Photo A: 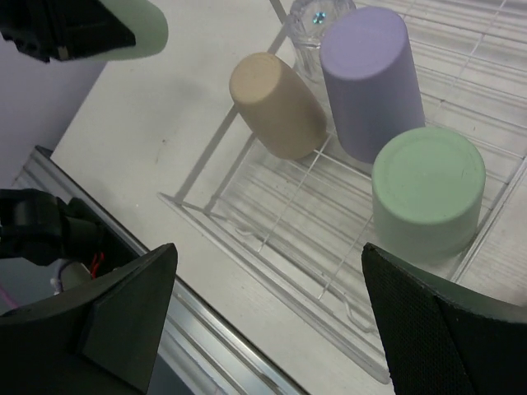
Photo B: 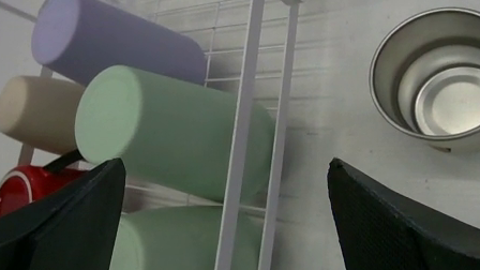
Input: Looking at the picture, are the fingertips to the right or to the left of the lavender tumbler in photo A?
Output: left
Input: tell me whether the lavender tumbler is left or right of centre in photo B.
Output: left
